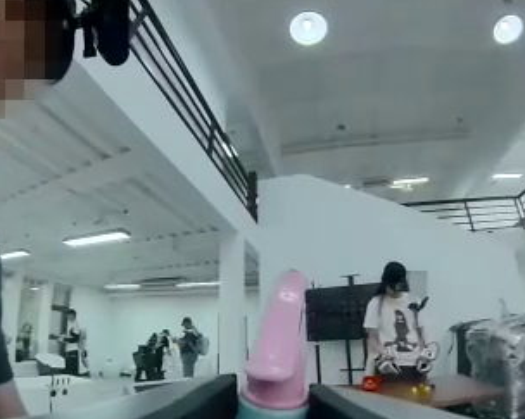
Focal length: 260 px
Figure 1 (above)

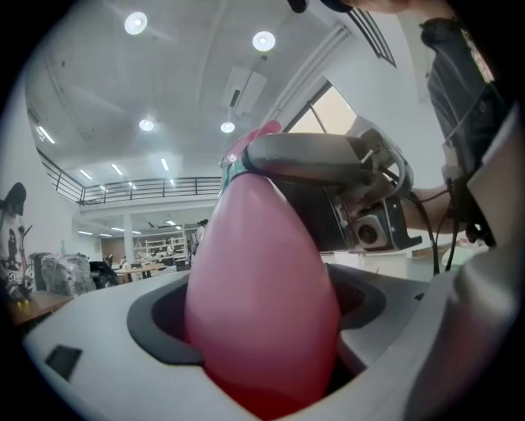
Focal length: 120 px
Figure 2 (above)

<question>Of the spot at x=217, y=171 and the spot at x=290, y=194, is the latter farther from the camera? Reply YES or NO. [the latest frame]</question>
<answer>NO</answer>
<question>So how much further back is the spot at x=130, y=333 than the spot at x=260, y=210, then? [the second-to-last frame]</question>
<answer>My estimate is 4.6 ft.</answer>
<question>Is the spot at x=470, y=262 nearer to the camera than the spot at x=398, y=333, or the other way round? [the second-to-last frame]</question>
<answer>Looks like the spot at x=398, y=333.</answer>
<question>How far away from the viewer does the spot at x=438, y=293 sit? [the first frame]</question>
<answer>It's roughly 9.3 ft from the lens.</answer>
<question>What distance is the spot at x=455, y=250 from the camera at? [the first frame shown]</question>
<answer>The spot at x=455, y=250 sits about 9.8 ft away.</answer>
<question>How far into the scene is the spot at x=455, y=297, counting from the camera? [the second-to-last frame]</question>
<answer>9.1 ft, roughly.</answer>
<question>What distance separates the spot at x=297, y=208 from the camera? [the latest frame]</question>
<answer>About 0.3 ft.</answer>
